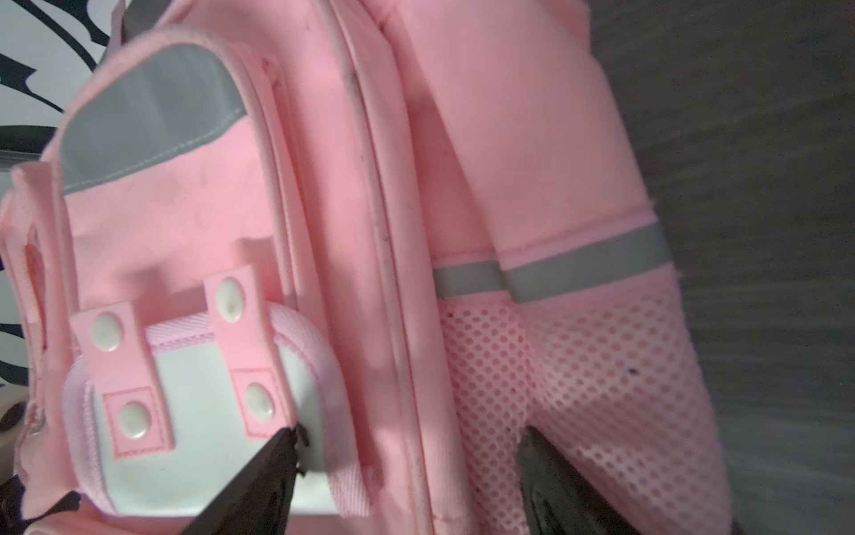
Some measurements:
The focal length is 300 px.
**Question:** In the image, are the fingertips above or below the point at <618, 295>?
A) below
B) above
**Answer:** A

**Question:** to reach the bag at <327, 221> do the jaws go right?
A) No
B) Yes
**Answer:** A

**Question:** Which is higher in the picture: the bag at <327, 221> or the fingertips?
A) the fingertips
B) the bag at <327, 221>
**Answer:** B

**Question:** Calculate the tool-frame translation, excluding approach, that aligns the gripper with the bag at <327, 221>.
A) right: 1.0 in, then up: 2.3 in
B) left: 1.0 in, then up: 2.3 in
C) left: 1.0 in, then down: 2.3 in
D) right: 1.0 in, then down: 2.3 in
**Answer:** B

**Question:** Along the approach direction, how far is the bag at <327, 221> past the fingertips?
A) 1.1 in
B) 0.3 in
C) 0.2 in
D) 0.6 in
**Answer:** A

